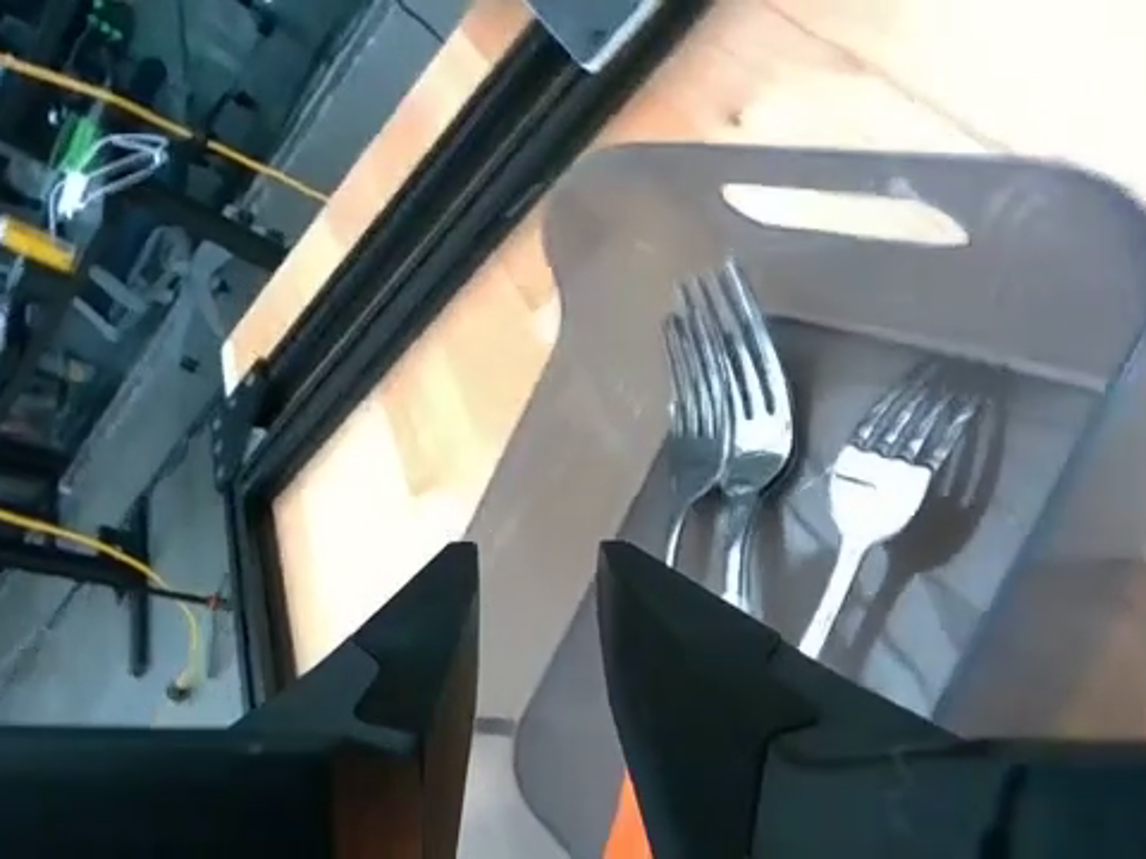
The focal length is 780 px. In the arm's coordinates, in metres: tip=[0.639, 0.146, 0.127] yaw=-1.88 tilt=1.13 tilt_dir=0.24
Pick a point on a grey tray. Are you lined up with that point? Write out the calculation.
Grey tray: at (1073, 378)
Spot straight below the gripper: (899, 695)
Error right in the picture ≈ 0.056 m
Error up in the picture ≈ 0.062 m
Picture right, in the arm's axes = (cos(yaw), sin(yaw)) = (cos(-1.88), sin(-1.88)) = (-0.304, -0.953)
Picture up, in the arm's axes = (-sin(yaw), cos(yaw)) = (0.953, -0.304)
Move = error right * picture right + error up * picture up = 0.056 * (-0.304, -0.953) + 0.062 * (0.953, -0.304) = (0.042, -0.072) m
Target = tip + move = (0.639, 0.146) + (0.042, -0.072) = (0.681, 0.074) m
Distance to move = sqrt(0.042^2 + (-0.072)^2) = 0.083 m
Lined up (within 0.02 m)? 0.083 >= 0.02, so no
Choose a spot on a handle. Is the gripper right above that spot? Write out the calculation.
Handle: at (851, 552)
Spot straight below the gripper: (899, 695)
Error right in the picture ≈ -0.002 m
Error up in the picture ≈ 0.035 m
Picture right, in the arm's axes = (cos(yaw), sin(yaw)) = (cos(-1.88), sin(-1.88)) = (-0.304, -0.953)
Picture up, in the arm's axes = (-sin(yaw), cos(yaw)) = (0.953, -0.304)
Move = error right * picture right + error up * picture up = -0.002 * (-0.304, -0.953) + 0.035 * (0.953, -0.304) = (0.034, -0.009) m
Target = tip + move = (0.639, 0.146) + (0.034, -0.009) = (0.673, 0.137) m
Distance to move = sqrt(0.034^2 + (-0.009)^2) = 0.035 m
Lined up (within 0.02 m)? 0.035 >= 0.02, so no
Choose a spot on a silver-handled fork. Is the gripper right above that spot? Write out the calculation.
Silver-handled fork: at (910, 433)
Spot straight below the gripper: (899, 695)
Error right in the picture ≈ 0.021 m
Error up in the picture ≈ 0.062 m
Picture right, in the arm's axes = (cos(yaw), sin(yaw)) = (cos(-1.88), sin(-1.88)) = (-0.304, -0.953)
Picture up, in the arm's axes = (-sin(yaw), cos(yaw)) = (0.953, -0.304)
Move = error right * picture right + error up * picture up = 0.021 * (-0.304, -0.953) + 0.062 * (0.953, -0.304) = (0.053, -0.039) m
Target = tip + move = (0.639, 0.146) + (0.053, -0.039) = (0.692, 0.107) m
Distance to move = sqrt(0.053^2 + (-0.039)^2) = 0.066 m
Lined up (within 0.02 m)? 0.066 >= 0.02, so no
